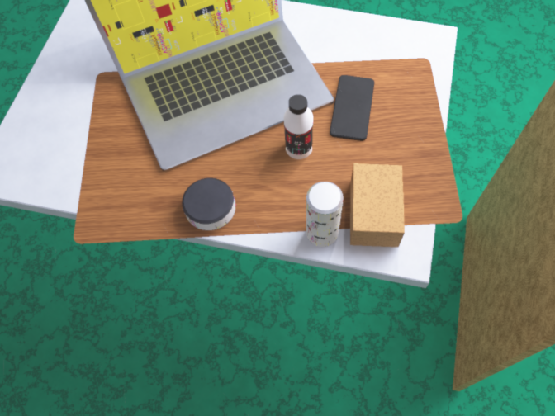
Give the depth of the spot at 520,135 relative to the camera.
52.2in.
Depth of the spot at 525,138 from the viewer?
50.4in.
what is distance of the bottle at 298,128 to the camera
33.9in.
